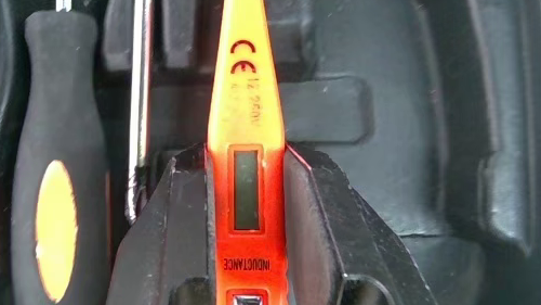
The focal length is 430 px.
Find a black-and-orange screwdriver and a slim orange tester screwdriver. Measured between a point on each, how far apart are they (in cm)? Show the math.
Black-and-orange screwdriver: at (59, 230), depth ≈ 9.7 cm
Slim orange tester screwdriver: at (234, 79), depth ≈ 9.4 cm
Difference in the image plane ≈ 5.2 cm
Depth difference = 9.7 − 9.4 = 0.3 cm
Distance = √(difference in the image plane² + depth difference²) = √(5.2² + 0.3²) = 5.2 cm
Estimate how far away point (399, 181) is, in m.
0.11
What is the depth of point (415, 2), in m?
0.12
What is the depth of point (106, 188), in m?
0.10
